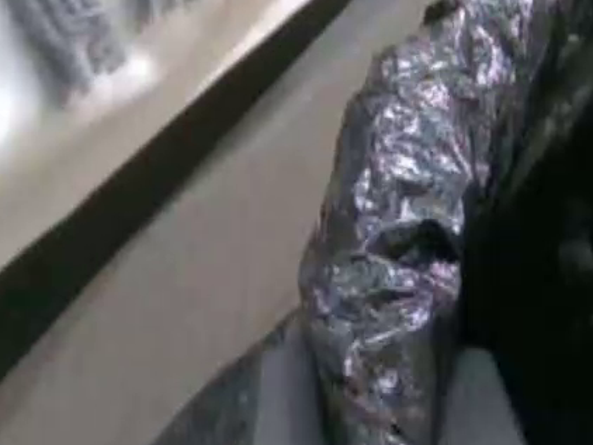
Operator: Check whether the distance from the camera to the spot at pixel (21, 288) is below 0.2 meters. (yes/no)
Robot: No
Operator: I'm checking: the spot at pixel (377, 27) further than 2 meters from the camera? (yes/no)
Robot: No
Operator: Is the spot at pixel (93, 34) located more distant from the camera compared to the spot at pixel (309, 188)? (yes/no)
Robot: No
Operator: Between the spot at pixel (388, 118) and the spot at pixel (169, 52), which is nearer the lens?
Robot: spot at pixel (388, 118)
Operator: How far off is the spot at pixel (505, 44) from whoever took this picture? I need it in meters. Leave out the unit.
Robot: 0.145
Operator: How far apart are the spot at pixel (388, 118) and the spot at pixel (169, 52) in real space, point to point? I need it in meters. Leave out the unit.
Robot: 0.245
